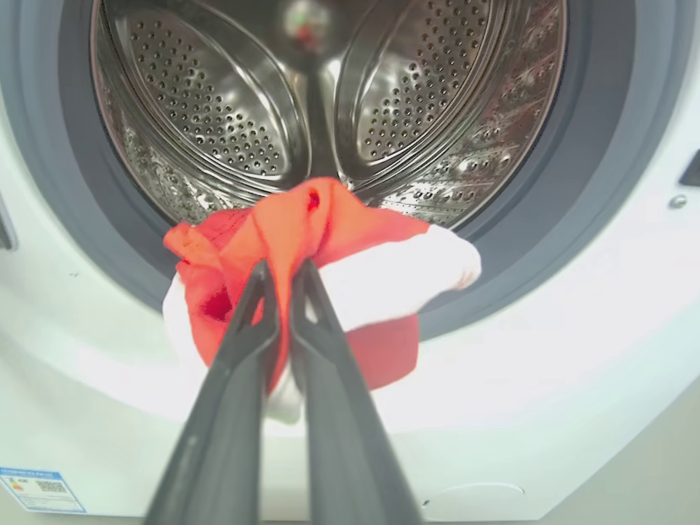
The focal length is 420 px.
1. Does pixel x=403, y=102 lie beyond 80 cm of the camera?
No
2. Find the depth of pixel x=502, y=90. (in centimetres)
It's 57 cm away.
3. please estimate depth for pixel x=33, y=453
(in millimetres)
Around 354 mm.
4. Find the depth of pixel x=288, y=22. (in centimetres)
Its depth is about 51 cm.
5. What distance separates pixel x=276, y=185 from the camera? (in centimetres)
Roughly 66 cm from the viewpoint.
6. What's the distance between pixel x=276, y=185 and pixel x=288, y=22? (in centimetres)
Around 24 cm.
